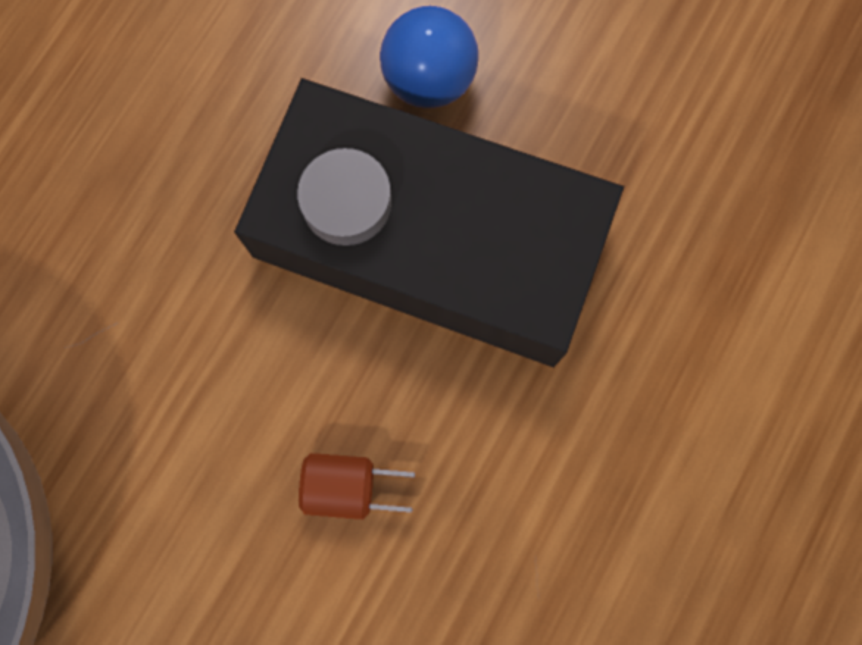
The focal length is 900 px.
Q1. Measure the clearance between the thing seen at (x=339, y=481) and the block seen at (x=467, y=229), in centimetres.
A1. 6 cm

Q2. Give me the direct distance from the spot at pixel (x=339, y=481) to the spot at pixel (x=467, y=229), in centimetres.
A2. 10 cm

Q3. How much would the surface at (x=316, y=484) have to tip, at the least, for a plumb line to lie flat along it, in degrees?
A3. 90°

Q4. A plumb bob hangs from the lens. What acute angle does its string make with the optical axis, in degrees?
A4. 11°

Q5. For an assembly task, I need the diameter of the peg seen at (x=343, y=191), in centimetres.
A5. 3 cm

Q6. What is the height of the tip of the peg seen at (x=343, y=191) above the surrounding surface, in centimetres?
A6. 1 cm

